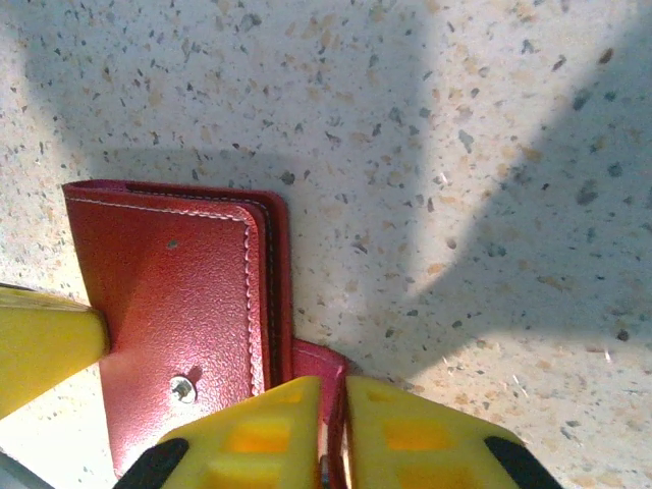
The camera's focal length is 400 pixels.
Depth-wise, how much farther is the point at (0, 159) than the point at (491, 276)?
2.9 inches
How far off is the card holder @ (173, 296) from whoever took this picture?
4.2 inches
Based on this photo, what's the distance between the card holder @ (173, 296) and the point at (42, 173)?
3.4 inches
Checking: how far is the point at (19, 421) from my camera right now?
8.5 inches
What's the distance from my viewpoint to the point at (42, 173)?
5.7 inches
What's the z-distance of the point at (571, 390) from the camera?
3.2 inches
